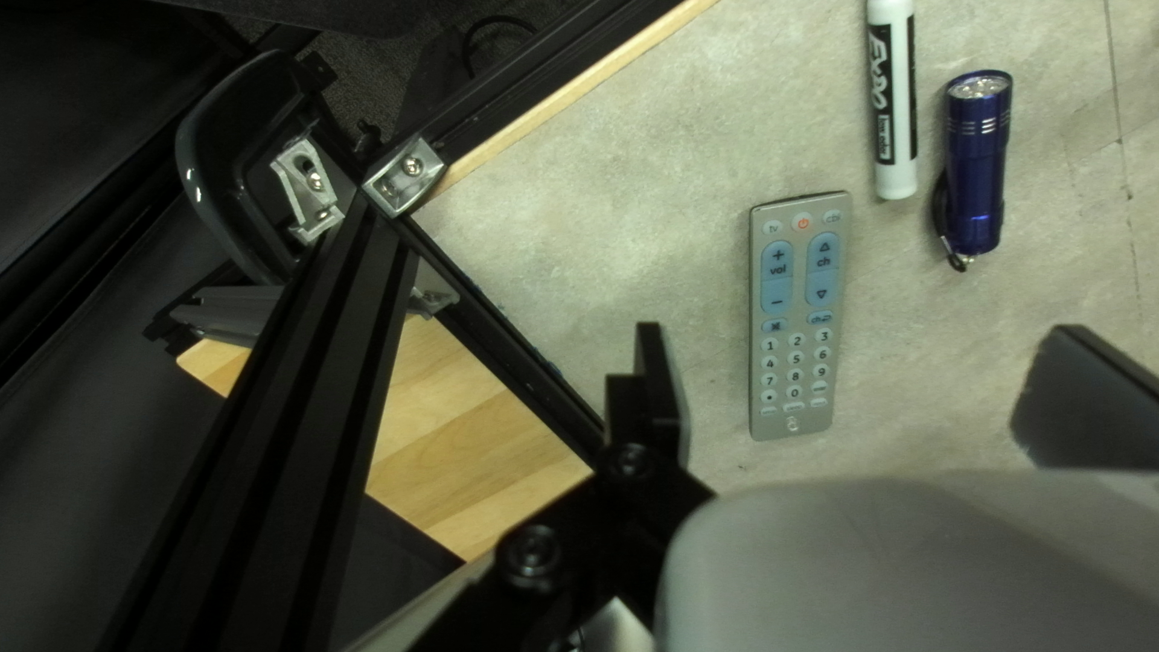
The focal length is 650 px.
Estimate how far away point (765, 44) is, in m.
0.275
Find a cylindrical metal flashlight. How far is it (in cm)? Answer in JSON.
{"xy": [975, 180], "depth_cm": 30.0}
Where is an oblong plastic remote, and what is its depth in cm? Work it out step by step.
Pixel: (797, 316)
Opposite edges: (750, 315), (840, 316)
Size in the image = sqrt((840 - 750)^2 + (316 - 315)^2) = 90 px
True size: about 4.8 cm
Depth = focal length * true size / size in the image = 650 * 4.8 / 90 = 34.7 cm
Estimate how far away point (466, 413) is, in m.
0.387
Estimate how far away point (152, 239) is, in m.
0.766
